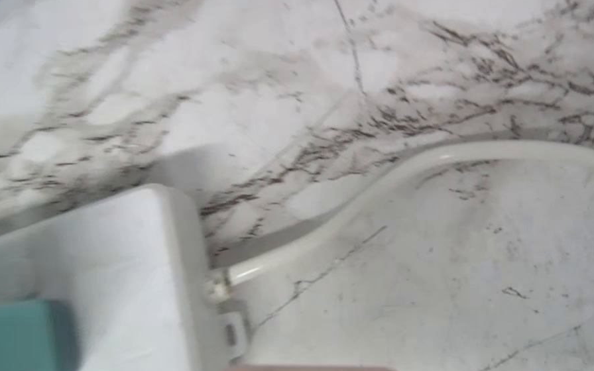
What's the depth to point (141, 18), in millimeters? about 216 mm
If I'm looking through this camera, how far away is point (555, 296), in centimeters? about 15.6 cm
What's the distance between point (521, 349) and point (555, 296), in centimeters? about 2.2 cm
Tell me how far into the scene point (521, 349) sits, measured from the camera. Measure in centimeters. about 15.6 cm
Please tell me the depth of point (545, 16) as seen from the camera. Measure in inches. about 6.9 in
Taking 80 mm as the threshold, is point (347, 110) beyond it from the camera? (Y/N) Y
